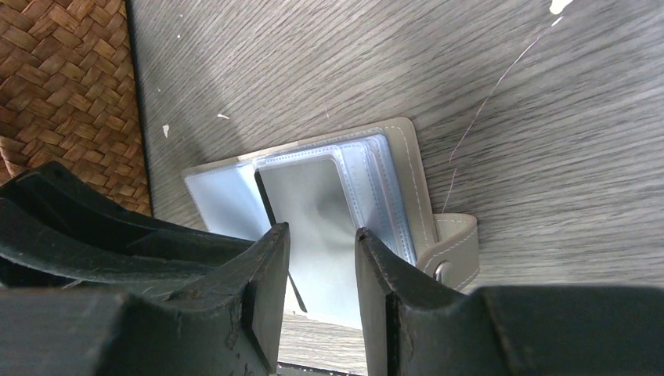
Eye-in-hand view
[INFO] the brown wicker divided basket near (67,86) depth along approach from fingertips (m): 0.087
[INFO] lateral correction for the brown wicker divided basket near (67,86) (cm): 14.5 to the left
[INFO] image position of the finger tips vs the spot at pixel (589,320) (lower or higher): higher
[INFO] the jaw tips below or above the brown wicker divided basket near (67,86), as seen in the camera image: below
